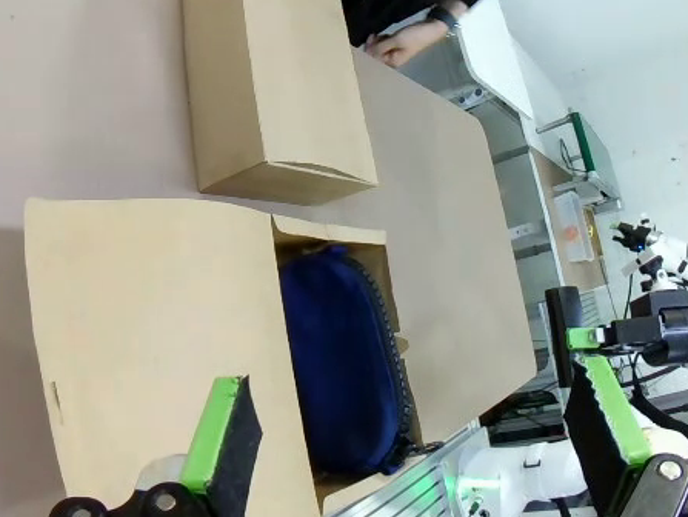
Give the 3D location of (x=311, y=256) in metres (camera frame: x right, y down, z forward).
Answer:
(-0.031, -0.002, 0.537)

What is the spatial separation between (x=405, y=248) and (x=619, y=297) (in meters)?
2.70

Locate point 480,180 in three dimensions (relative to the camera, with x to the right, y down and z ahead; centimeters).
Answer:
(28.6, -16.2, 113.4)

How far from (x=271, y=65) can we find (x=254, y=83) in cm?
3.6

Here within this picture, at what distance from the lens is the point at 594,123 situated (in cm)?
333.1

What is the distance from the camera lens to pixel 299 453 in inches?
15.81

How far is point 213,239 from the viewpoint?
38.6 cm

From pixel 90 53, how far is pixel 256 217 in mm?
206

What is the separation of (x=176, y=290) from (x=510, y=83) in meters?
1.57

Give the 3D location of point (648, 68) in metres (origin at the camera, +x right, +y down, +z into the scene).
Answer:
(1.969, -1.234, 3.102)

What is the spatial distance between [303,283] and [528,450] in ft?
2.30

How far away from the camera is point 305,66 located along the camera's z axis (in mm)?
516

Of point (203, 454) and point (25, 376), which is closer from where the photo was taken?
point (203, 454)

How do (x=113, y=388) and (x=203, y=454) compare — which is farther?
(x=113, y=388)

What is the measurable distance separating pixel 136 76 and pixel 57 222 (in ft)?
0.71

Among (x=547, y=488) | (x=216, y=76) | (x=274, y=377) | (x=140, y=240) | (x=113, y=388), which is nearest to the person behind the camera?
(x=113, y=388)

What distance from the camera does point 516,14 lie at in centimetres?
277.3

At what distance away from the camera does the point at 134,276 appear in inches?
12.96

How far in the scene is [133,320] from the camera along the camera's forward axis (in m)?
0.32

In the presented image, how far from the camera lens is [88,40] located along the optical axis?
42.1 cm

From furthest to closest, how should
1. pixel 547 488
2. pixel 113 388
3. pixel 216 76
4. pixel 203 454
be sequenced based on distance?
pixel 547 488
pixel 216 76
pixel 113 388
pixel 203 454

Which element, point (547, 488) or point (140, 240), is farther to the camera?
point (547, 488)

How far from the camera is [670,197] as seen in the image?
9.892 ft
